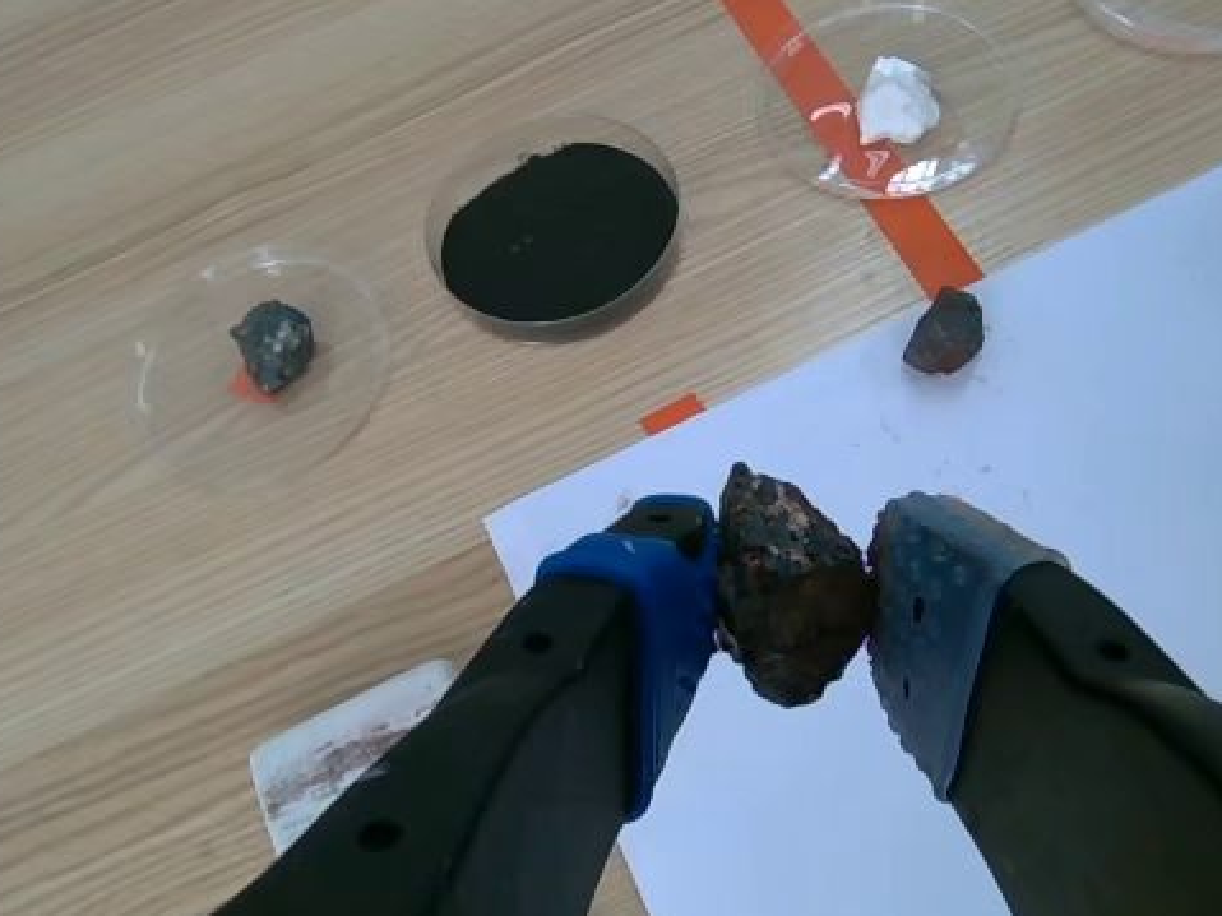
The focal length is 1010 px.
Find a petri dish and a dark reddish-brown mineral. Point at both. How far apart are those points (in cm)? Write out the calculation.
Petri dish: pixel (228, 442), depth ≈ 33.6 cm
Dark reddish-brown mineral: pixel (794, 588), depth ≈ 13.7 cm
Difference across the image ≈ 17.7 cm
Depth difference = 33.6 - 13.7 = 19.9 cm
Total distance = √(difference across the image² + depth difference²) = √(17.7² + 19.9²) = 26.6 cm
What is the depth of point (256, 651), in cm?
30.5
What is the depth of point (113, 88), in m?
0.406
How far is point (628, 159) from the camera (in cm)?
35.7
